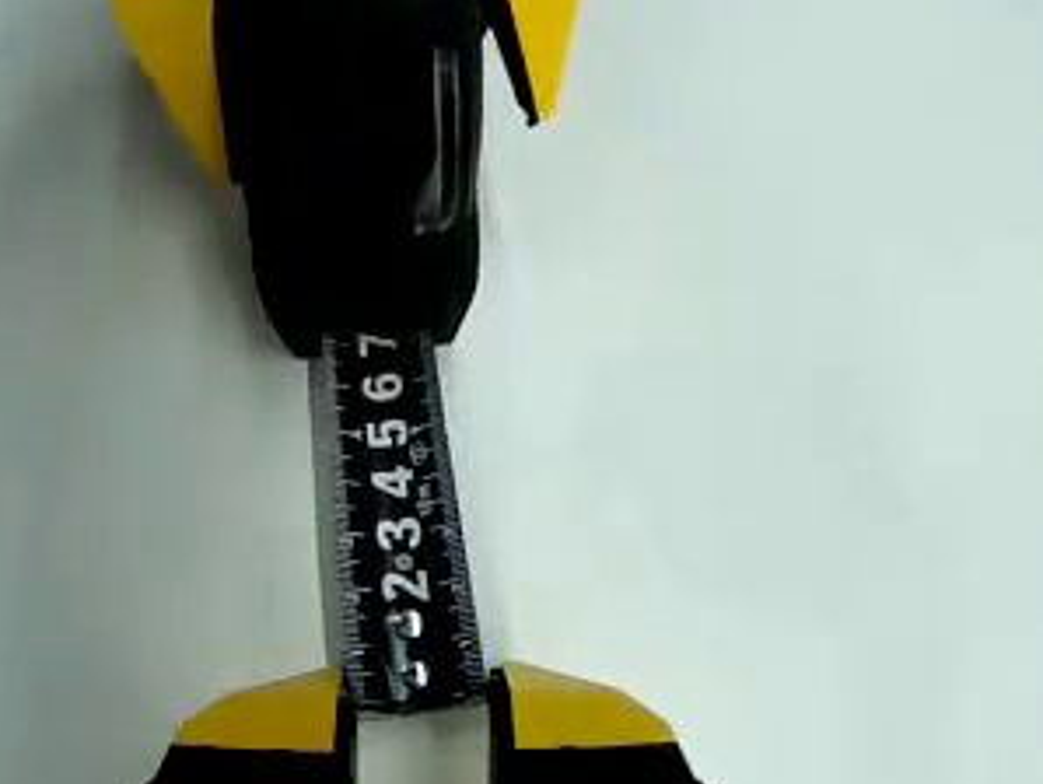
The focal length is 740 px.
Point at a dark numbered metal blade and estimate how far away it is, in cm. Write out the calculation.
Position in the image: (393, 502)
Edge pixels: (330, 530), (455, 512)
Size in pixels = √((455 - 330)² + (530 - 512)²) = 126 px
Physical size ≈ 2.3 cm
Depth = focal length · physical size / size in pixels = 740 · 2.3 / 126 = 13.5 cm
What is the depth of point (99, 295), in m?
0.165
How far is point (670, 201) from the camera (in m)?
0.182
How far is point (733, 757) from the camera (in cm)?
11.6
